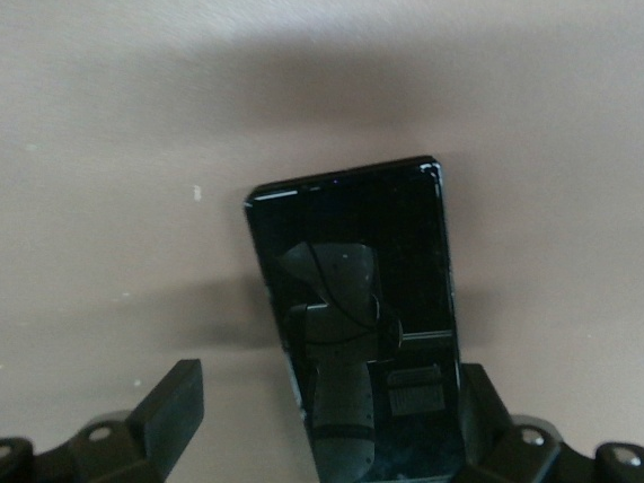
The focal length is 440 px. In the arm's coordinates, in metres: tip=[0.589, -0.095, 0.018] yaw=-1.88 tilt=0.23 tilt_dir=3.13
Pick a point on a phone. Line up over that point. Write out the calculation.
Phone: at (352, 245)
Spot straight below the gripper: (334, 351)
Offset right in the image ≈ 0.008 m
Offset up in the image ≈ 0.046 m
Image right, in the arm's axes = (cos(yaw), sin(yaw)) = (cos(-1.88), sin(-1.88)) = (-0.304, -0.953)
Image up, in the arm's axes = (-sin(yaw), cos(yaw)) = (0.953, -0.304)
Move = offset right × image right + offset up × image up = 0.008 × (-0.304, -0.953) + 0.046 × (0.953, -0.304) = (0.041, -0.022) m
Goal = tip + move = (0.589, -0.095) + (0.041, -0.022) = (0.630, -0.117) m
Length of the move = √(0.041² + (-0.022)²) = 0.047 m
Lined up to begin with (within 0.02 m)? 0.047 ≥ 0.02, so no
